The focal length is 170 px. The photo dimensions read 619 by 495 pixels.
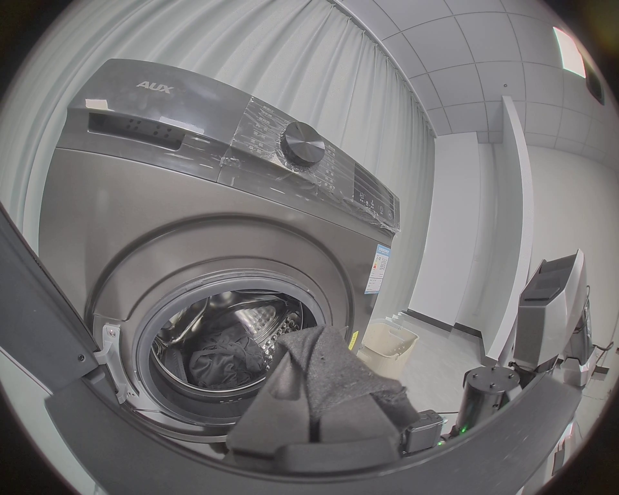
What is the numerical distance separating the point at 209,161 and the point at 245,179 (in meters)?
0.043

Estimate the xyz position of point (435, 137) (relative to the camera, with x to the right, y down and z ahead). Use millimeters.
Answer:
(2160, -1870, 2103)

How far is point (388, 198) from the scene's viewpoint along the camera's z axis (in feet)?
1.119

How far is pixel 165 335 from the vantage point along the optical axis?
36.9 centimetres

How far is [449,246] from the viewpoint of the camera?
1.855 meters

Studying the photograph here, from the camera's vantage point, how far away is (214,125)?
0.134m

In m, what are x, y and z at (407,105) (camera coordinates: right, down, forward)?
(1.160, -1.671, 1.433)

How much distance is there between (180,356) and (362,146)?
1440mm

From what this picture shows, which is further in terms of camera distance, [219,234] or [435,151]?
[435,151]

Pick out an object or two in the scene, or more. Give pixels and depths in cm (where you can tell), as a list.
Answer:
- basket (387, 342): 83.8 cm
- cloth (329, 374)

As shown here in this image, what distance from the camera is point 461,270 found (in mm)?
1701

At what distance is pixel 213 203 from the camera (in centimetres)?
15.8

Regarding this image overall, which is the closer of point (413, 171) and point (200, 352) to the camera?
point (200, 352)

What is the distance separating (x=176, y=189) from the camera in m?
0.134

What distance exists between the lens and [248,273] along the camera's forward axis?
19.9cm

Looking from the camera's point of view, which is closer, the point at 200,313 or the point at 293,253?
the point at 293,253

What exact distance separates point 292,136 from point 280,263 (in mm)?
165

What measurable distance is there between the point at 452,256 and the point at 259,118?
2.584 meters
